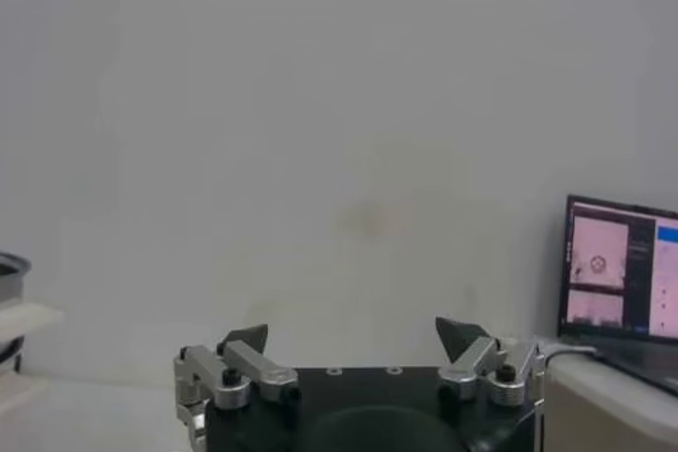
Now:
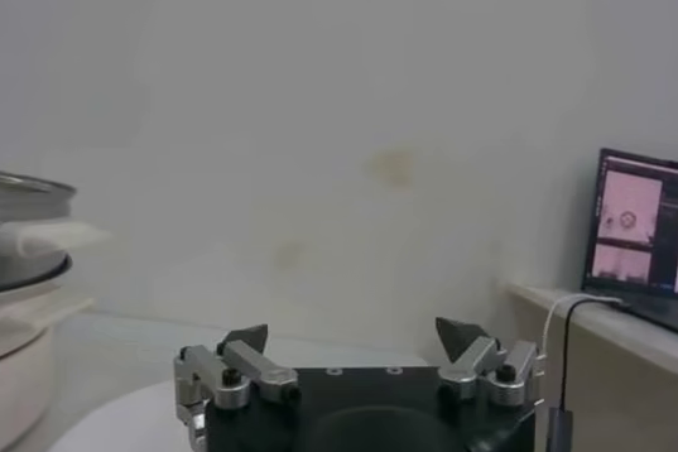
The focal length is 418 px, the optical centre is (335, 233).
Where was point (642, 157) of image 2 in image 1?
[607, 202]
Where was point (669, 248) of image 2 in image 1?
[640, 290]
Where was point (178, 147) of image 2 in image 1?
[148, 205]
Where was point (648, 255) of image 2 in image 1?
[620, 299]
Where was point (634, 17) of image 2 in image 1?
[589, 70]
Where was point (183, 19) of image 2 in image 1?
[153, 80]
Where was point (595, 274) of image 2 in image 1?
[570, 320]
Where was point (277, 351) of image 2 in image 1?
hidden
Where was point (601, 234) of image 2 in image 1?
[573, 279]
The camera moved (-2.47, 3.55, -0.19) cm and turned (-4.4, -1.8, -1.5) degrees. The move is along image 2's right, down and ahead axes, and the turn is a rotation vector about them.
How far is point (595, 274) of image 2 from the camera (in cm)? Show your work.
Match in image 1: (570, 320)
Lens distortion: small
Without the rotation = (570, 320) rotated by (4.4, 1.8, 1.5) degrees = (582, 295)
Disparity in y = 295 - 274 = 21 px
Pixels from centre = 295 - 233 = 62 px
Depth = (focal length × move down - pixels from centre × move ahead) / disparity = (418 × 3.55 - 62 × (-0.19)) / 21 = (1483.9 - (-11.78)) / 21 = 1495.68 / 21 = 71.2 cm
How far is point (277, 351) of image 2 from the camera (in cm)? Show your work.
Match in image 1: hidden, so can't triangulate
Depth ≈ 64.1 cm
